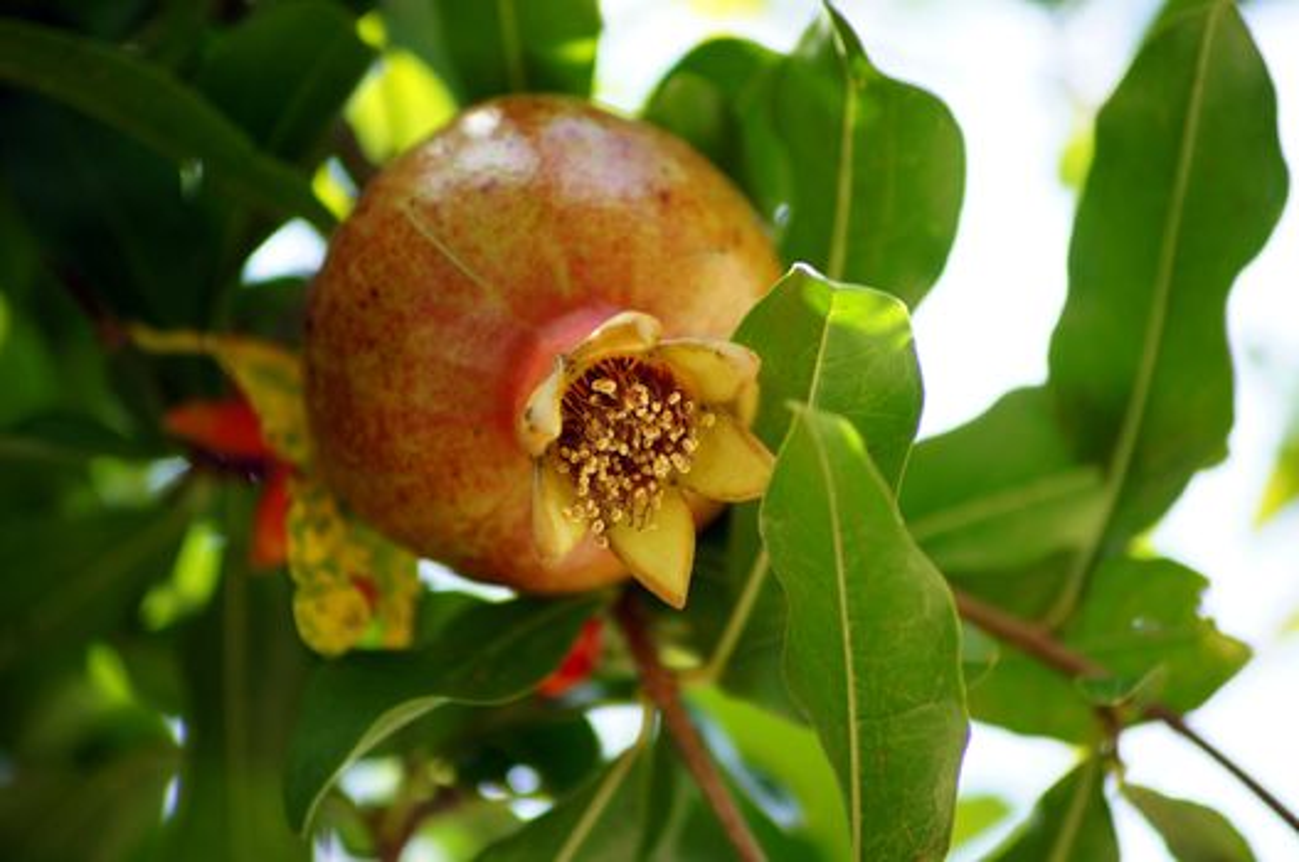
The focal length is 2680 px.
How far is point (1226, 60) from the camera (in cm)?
45.5
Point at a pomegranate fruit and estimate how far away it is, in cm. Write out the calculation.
Position in the image: (543, 348)
Edge pixels: (523, 589), (558, 97)
Apparent size = √((558 − 523)² + (589 − 97)²) = 493 px
True size ≈ 7.7 cm
Distance = focal length × true size ÷ apparent size = 2680 × 7.7 ÷ 493 = 41.9 cm
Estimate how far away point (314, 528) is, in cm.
46.6
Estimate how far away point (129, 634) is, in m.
0.580
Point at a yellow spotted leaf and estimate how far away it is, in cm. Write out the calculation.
Position in the image: (252, 380)
Edge pixels: (136, 326), (309, 437)
Apparent size = √((309 − 136)² + (437 − 326)²) = 206 px
True size ≈ 3.7 cm
Distance = focal length × true size ÷ apparent size = 2680 × 3.7 ÷ 206 = 48.1 cm
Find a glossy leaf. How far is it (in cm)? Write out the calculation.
Position in the image: (422, 685)
Edge pixels: (289, 757), (595, 599)
Apparent size = √((595 − 289)² + (757 − 599)²) = 344 px
True size ≈ 5.7 cm
Distance = focal length × true size ÷ apparent size = 2680 × 5.7 ÷ 344 = 44.4 cm
